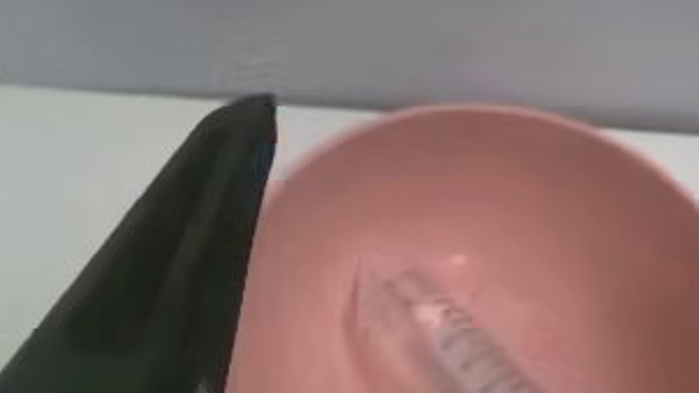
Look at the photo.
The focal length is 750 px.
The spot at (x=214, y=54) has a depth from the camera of 12.6 inches.
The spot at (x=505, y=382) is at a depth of 9.6 inches.
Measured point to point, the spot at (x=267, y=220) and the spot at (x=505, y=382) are 3.8 inches apart.
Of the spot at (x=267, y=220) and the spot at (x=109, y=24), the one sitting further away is the spot at (x=109, y=24).
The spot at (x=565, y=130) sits 9.0 inches from the camera.
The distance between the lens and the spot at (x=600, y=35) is 11.5 inches.
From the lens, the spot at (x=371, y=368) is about 9.6 inches away.
